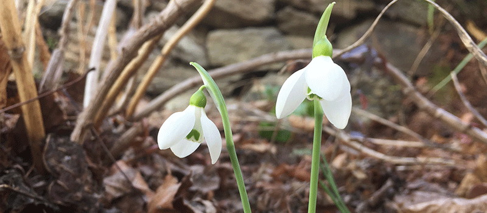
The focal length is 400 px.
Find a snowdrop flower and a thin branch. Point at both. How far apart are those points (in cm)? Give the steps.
Snowdrop flower: pixel (318, 88), depth ≈ 13.2 cm
Thin branch: pixel (220, 75), depth ≈ 31.1 cm
Offset in the image plane ≈ 4.6 cm
Depth offset = 31.1 − 13.2 = 17.9 cm
Distance = √(offset in the image plane² + depth offset²) = √(4.6² + 17.9²) = 18.5 cm
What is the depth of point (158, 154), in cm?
28.8
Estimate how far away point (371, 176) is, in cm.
30.7
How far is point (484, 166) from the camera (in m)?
0.29
